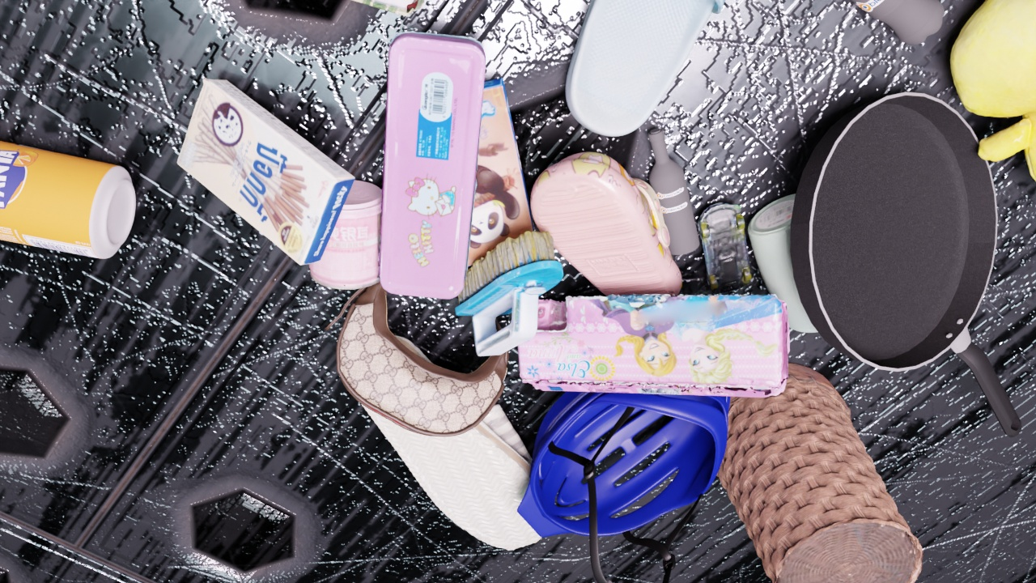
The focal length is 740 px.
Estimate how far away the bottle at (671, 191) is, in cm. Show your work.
Endpoints: (652, 126), (686, 254)
True size ≈ 11.6 cm
Size in pixels = √((686 - 652)² + (254 - 126)²) = 132 px
Depth = focal length · true size / size in pixels = 740 · 11.6 / 132 = 65.0 cm
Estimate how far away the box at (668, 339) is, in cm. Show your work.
Endpoints: (516, 348), (788, 356)
True size ≈ 23.3 cm
Size in pixels = √((788 - 516)² + (356 - 348)²) = 272 px
Depth = focal length · true size / size in pixels = 740 · 23.3 / 272 = 63.4 cm
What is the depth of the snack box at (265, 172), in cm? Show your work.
Endpoints: (191, 116), (334, 226)
True size ≈ 14.4 cm
Size in pixels = √((334 - 191)² + (226 - 116)²) = 180 px
Depth = focal length · true size / size in pixels = 740 · 14.4 / 180 = 59.2 cm
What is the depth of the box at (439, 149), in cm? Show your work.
Endpoints: (439, 35), (416, 296)
True size ≈ 21.0 cm
Size in pixels = √((439 - 416)² + (296 - 35)²) = 262 px
Depth = focal length · true size / size in pixels = 740 · 21.0 / 262 = 59.3 cm
